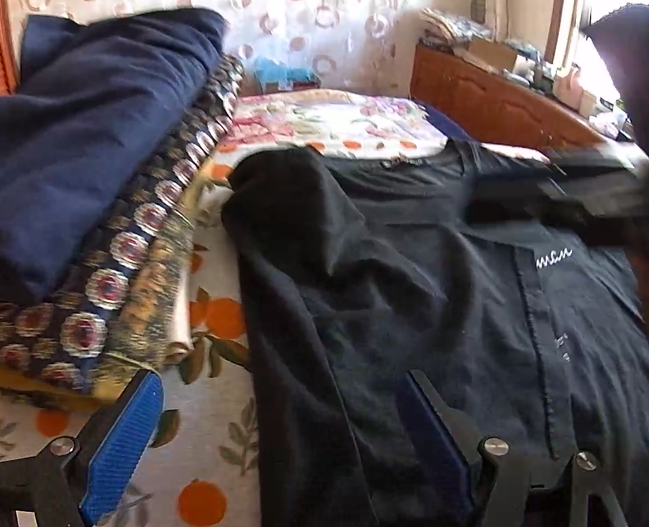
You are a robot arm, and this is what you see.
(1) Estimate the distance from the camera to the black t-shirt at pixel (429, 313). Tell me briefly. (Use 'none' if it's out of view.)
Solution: Roughly 0.183m.
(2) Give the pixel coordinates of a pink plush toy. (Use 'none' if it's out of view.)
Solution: none
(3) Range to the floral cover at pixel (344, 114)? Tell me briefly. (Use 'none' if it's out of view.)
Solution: 1.170m or so.
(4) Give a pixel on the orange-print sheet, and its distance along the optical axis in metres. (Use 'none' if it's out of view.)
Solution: (208, 494), 0.110m
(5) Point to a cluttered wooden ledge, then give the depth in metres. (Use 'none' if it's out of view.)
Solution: (503, 92), 1.415m
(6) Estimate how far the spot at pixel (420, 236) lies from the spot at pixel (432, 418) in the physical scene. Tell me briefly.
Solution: Best guess: 0.162m.
